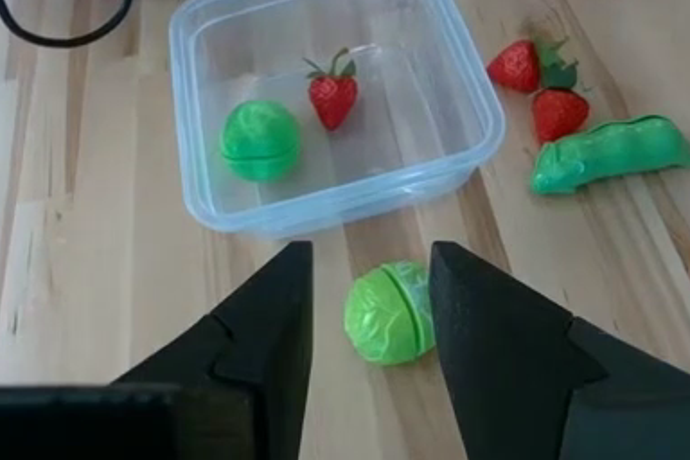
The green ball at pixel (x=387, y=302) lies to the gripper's right.
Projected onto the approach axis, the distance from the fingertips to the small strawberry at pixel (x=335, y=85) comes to 26cm.
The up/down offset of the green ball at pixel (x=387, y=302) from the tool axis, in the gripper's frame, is 11cm down.
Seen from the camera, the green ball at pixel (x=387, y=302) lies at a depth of 29cm.
